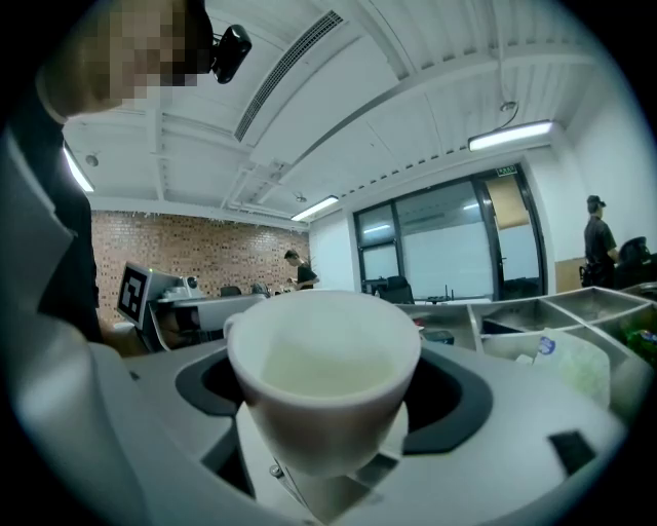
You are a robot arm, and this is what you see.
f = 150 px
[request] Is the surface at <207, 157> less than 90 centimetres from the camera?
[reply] No
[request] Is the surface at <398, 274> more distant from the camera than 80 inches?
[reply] Yes
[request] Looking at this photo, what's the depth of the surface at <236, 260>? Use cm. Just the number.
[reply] 295.8
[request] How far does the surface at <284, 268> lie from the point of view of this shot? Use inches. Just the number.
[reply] 148.4
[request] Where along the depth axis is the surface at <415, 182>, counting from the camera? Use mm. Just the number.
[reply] 2532
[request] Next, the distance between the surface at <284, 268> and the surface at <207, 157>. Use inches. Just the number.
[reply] 109.5
